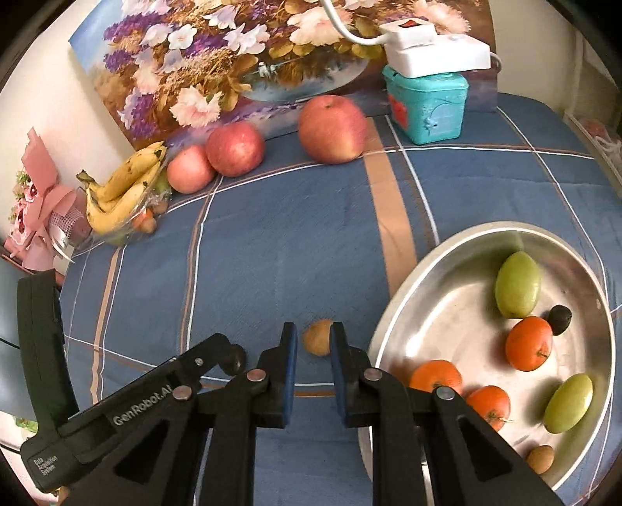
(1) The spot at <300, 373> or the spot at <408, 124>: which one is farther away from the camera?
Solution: spot at <408, 124>
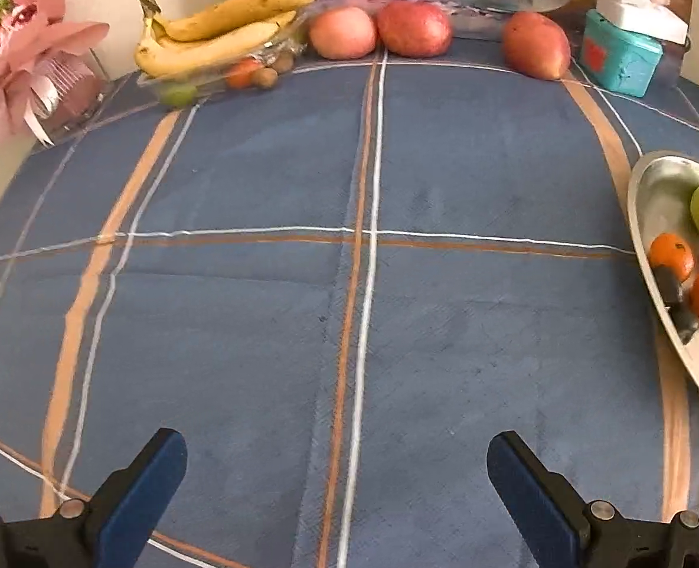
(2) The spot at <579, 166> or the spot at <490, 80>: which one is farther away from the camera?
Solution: spot at <490, 80>
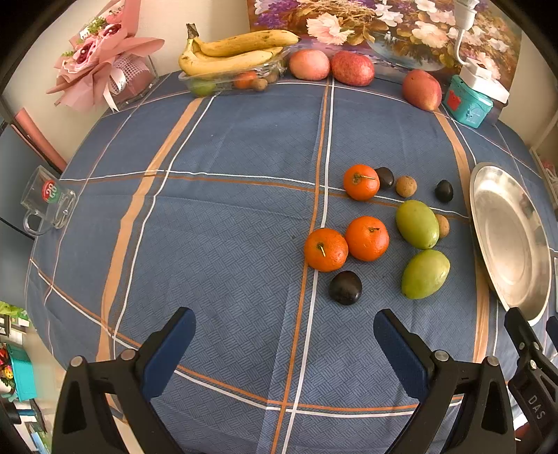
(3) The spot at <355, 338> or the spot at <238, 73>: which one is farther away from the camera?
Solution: spot at <238, 73>
